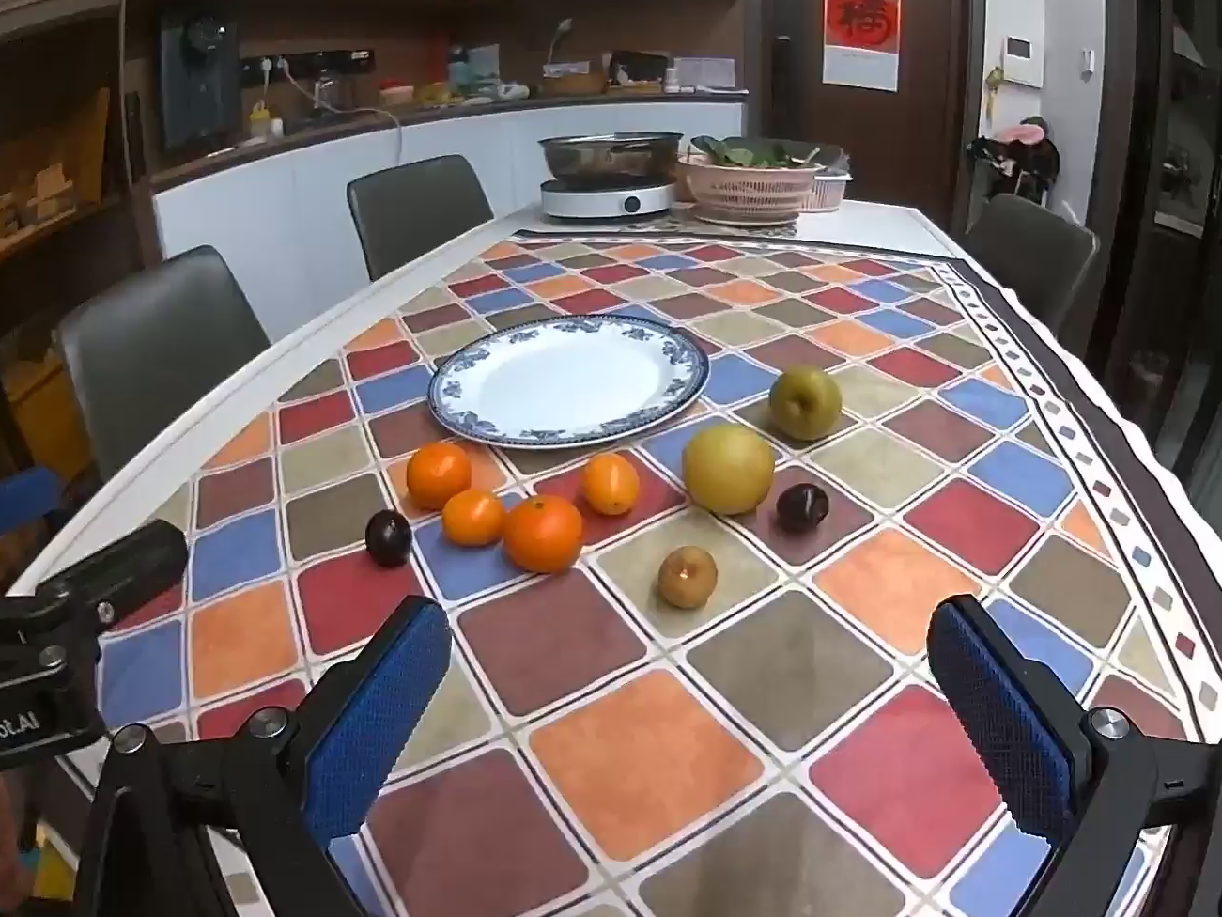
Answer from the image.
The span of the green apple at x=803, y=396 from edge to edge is 1.8 inches.
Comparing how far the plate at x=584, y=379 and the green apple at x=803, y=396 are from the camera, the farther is the plate.
